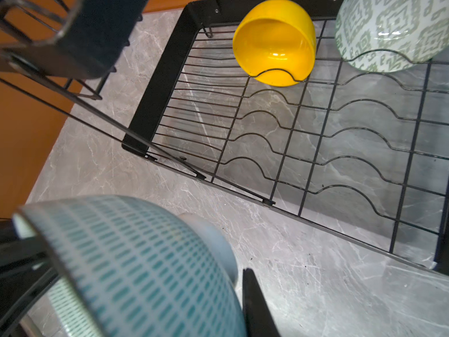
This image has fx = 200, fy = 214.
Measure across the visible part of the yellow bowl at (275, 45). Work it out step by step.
Physical size: about 10.6 cm
Edge pixels: (232, 43), (315, 43)
Apparent size = 315 - 232 = 83 px
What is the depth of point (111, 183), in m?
0.403
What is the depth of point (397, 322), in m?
0.195
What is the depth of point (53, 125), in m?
0.535
